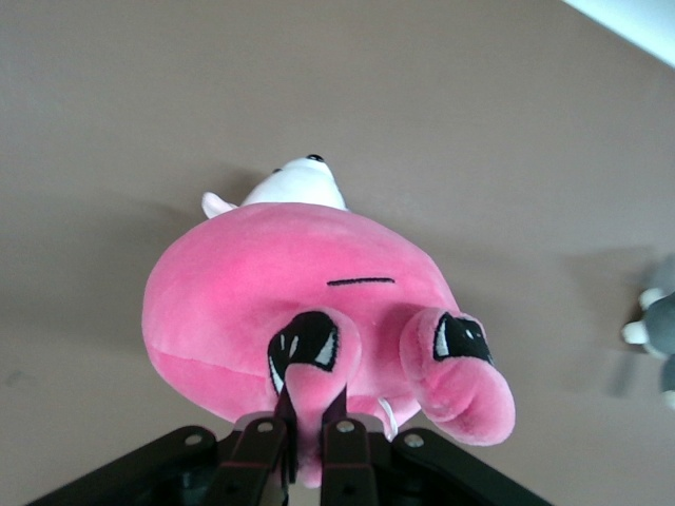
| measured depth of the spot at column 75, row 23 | 422 mm |
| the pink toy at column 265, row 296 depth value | 174 mm |
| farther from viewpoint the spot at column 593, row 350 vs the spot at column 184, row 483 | the spot at column 593, row 350 |
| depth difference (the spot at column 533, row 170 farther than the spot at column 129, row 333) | 148 mm |
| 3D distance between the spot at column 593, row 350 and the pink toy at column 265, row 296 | 733 mm |
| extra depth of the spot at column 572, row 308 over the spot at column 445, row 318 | 519 mm |
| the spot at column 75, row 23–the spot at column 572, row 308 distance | 788 mm |
